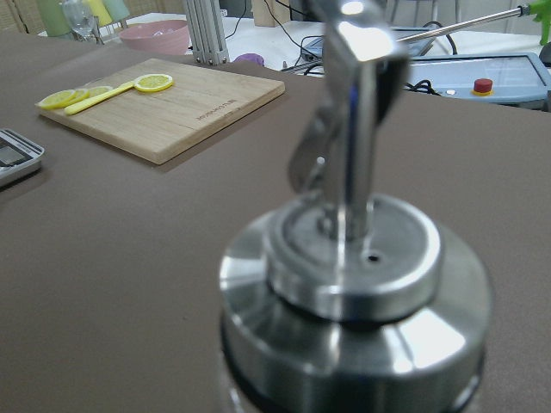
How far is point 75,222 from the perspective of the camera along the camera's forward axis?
0.39 meters

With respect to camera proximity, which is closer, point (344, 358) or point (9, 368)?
point (344, 358)

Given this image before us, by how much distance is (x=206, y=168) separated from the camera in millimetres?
448

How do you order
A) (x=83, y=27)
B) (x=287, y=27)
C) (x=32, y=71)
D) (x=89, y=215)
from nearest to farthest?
(x=89, y=215) → (x=32, y=71) → (x=83, y=27) → (x=287, y=27)

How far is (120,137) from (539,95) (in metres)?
0.65

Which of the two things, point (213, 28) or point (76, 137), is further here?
point (213, 28)

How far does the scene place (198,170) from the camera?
0.44m

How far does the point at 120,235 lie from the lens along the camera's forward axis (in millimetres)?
367

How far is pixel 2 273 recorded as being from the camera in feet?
1.12

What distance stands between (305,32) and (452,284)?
1.23 m

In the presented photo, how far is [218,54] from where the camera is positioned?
71.8 centimetres

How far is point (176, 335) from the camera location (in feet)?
0.89

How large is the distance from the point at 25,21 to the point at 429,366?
2.46 m

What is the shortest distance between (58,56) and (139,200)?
2.460 feet

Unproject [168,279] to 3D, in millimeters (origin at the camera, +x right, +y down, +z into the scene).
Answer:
(-86, 59, 315)

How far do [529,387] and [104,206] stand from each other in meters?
0.38

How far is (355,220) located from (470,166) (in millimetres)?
296

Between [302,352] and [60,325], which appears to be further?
[60,325]

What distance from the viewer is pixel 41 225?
393 millimetres

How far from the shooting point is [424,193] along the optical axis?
36.6 centimetres

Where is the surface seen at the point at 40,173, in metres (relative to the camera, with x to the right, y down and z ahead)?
(-0.286, -0.039, 0.482)

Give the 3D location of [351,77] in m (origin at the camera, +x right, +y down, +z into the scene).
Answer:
(0.023, -0.040, 0.124)

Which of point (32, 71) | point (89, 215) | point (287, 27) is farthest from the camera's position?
point (287, 27)
